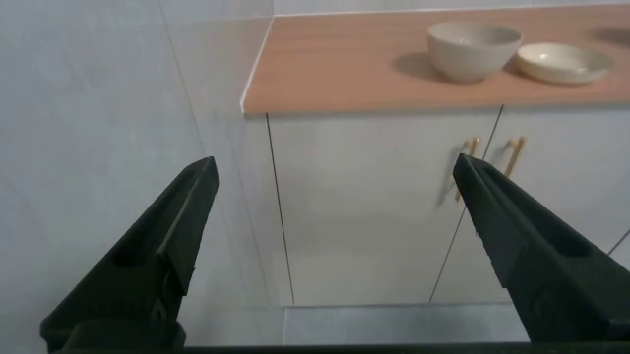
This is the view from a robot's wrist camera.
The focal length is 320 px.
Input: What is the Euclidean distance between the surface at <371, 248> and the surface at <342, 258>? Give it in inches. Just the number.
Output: 3.1
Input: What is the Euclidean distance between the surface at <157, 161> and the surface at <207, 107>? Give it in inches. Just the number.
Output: 4.7
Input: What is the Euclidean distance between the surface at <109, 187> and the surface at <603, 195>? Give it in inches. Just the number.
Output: 34.2
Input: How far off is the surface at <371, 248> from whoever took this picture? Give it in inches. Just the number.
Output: 30.2
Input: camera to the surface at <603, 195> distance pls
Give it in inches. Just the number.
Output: 26.0
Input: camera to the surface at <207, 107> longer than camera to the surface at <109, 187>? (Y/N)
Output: Y.
